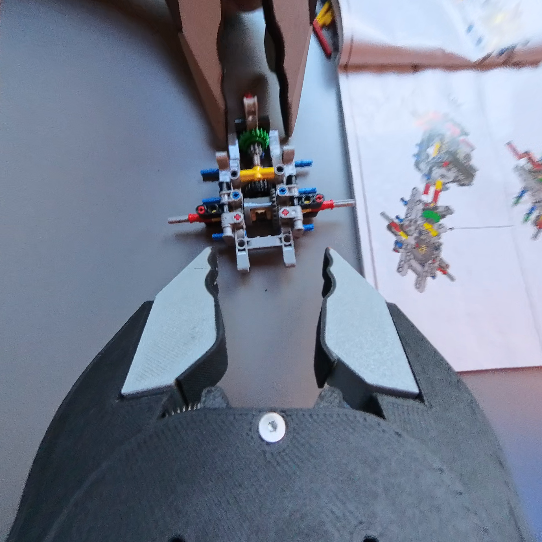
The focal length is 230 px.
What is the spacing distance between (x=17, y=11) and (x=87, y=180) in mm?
178

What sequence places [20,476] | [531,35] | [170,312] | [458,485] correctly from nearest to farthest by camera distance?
[458,485] < [170,312] < [20,476] < [531,35]

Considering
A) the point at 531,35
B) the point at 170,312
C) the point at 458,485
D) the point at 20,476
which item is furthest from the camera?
the point at 531,35

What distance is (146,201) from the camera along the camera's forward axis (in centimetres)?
17.8

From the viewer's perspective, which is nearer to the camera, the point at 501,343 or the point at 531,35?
the point at 501,343

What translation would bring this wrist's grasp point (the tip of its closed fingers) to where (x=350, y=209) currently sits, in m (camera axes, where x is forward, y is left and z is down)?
(0.031, -0.065, -0.035)

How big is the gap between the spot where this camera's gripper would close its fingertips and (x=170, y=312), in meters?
0.08

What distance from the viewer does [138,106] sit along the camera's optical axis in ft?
0.63

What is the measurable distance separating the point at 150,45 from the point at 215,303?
0.836ft

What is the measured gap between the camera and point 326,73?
0.20 m

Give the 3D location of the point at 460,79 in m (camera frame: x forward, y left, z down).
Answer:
(0.202, -0.169, -0.170)

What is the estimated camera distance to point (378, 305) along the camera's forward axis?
9.0 cm

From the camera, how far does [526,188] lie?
18.6cm

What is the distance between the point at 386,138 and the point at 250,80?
0.419 ft

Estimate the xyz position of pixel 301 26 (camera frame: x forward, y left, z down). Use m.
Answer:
(0.148, -0.020, -0.159)

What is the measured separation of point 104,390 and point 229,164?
0.501 feet

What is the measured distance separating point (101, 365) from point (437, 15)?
14.03 inches

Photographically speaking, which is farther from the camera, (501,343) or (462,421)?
(501,343)

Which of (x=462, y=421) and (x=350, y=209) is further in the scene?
(x=350, y=209)

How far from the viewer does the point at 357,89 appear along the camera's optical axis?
7.80 inches

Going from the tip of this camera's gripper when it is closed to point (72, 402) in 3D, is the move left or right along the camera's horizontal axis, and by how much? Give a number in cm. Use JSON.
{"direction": "left", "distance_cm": 5.0}

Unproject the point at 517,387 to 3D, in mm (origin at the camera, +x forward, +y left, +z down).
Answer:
(163, -177, 84)

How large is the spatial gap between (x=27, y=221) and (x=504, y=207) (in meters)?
0.37

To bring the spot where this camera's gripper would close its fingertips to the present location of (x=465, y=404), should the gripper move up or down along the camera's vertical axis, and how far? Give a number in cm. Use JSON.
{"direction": "down", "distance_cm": 4.8}

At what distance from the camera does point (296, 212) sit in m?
0.15

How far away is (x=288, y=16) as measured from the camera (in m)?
0.14

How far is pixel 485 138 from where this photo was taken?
7.59 inches
